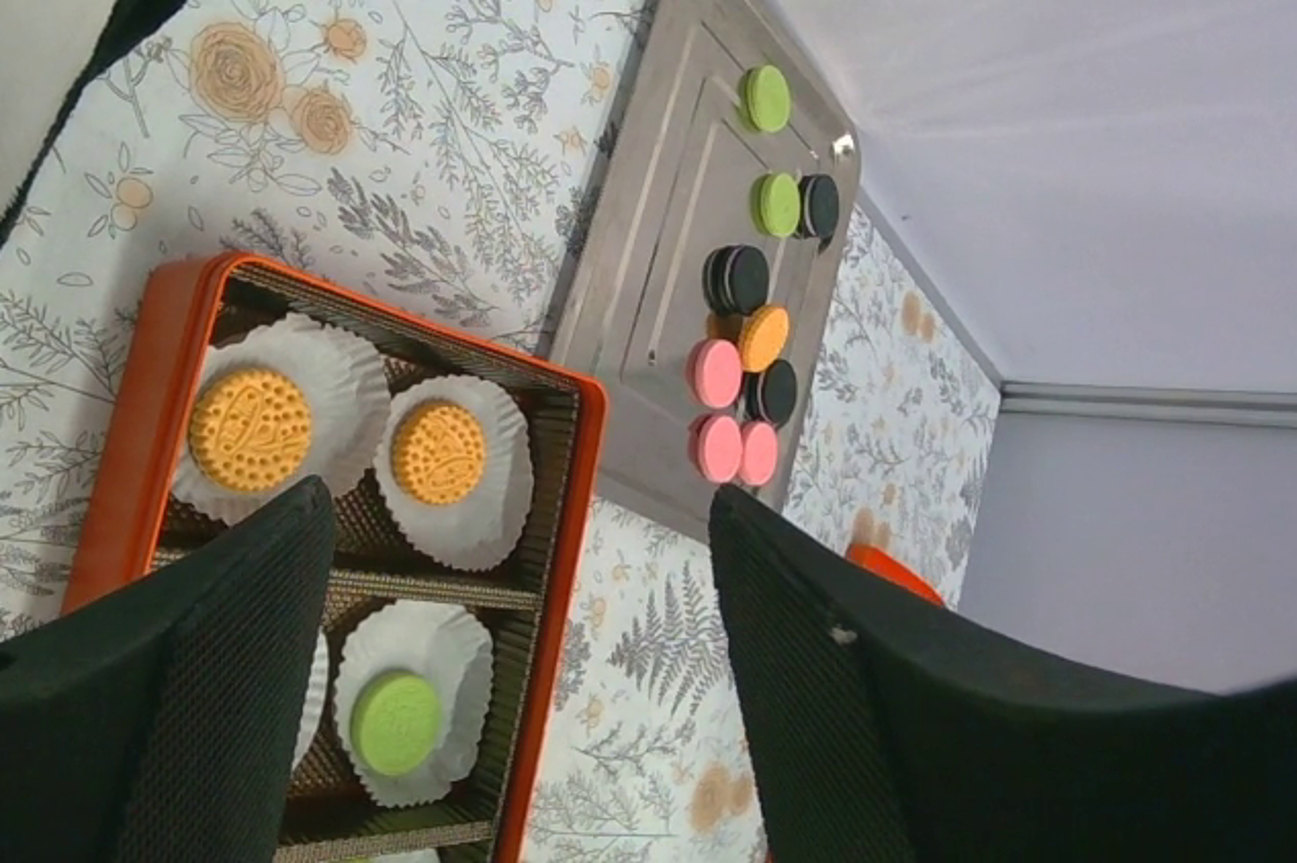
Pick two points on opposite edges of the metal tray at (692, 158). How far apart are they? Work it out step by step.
True size ~ 34.6 cm
Edges: (644, 514), (773, 19)
Size in the image = sqrt((773 - 644)**2 + (514 - 19)**2) = 512 px
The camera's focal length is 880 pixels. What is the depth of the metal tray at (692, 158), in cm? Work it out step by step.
Depth = focal length * true size / size in the image = 880 * 34.6 / 512 = 59.5 cm
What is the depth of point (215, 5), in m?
0.341
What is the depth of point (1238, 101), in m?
0.530
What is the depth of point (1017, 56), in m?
0.556
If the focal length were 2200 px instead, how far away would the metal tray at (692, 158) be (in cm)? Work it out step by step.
Depth = focal length * true size / size in the image = 2200 * 34.6 / 512 = 148.7 cm
